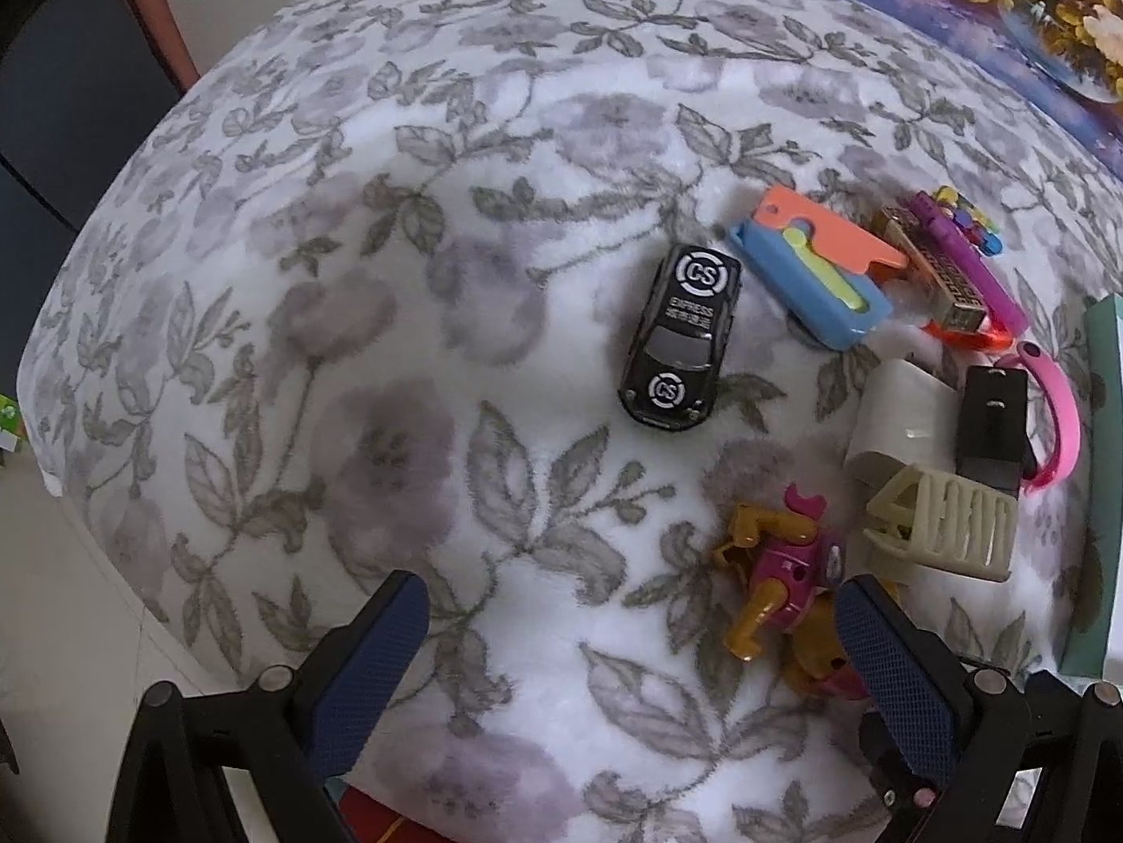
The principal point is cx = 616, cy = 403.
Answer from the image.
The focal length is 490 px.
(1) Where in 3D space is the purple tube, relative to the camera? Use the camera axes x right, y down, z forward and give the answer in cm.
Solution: [13.1, -9.7, 17.0]
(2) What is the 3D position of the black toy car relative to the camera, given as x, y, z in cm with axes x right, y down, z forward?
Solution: [1.7, -2.9, 15.8]
